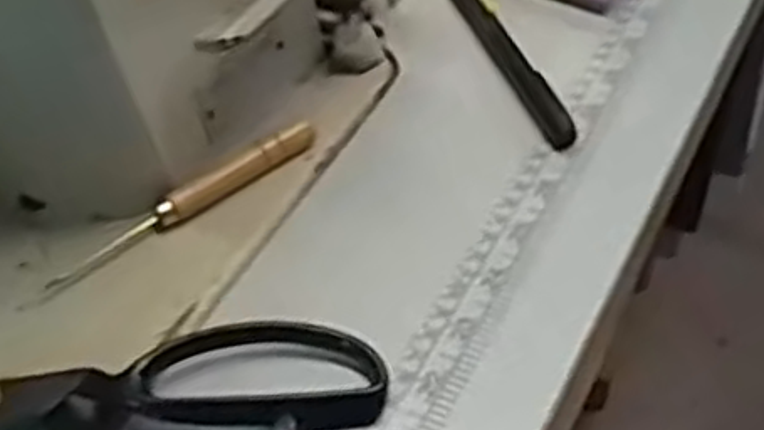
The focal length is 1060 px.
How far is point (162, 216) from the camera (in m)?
0.397
